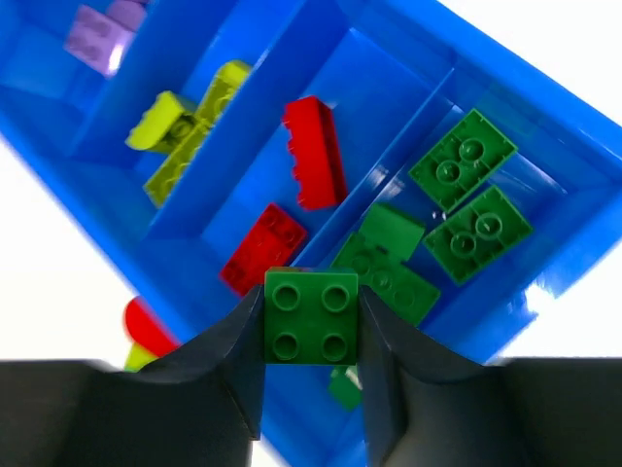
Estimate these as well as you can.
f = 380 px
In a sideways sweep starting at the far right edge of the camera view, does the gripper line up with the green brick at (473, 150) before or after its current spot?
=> before
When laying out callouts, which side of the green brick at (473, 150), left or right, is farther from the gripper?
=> right
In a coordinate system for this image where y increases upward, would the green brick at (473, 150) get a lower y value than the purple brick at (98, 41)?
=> yes
